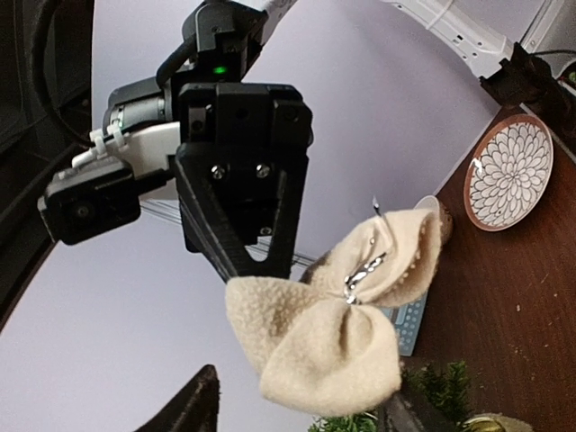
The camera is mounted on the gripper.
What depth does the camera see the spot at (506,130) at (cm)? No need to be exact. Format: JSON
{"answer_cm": 43}
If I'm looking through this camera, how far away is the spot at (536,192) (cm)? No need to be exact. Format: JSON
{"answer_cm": 35}
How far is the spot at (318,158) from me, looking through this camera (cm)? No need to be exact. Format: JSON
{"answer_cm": 74}
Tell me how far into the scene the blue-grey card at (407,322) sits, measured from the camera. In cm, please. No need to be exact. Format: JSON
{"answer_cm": 54}
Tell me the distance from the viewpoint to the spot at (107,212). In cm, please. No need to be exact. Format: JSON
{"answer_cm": 14}
